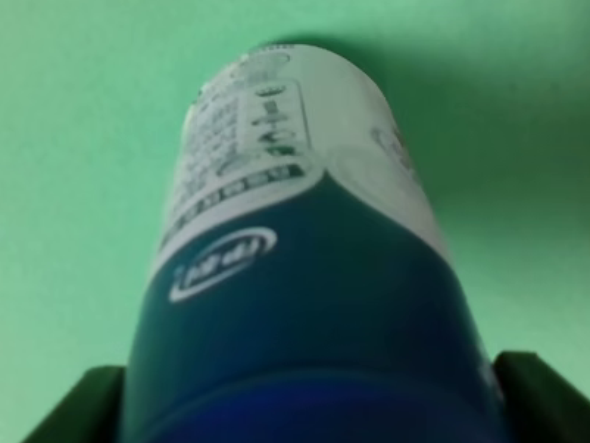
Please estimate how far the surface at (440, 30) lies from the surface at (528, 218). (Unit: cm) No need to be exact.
About 6 centimetres
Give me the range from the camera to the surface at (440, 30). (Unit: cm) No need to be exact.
About 22 centimetres
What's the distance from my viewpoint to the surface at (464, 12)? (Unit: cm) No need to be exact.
About 22 centimetres
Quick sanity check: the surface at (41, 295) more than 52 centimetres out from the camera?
No
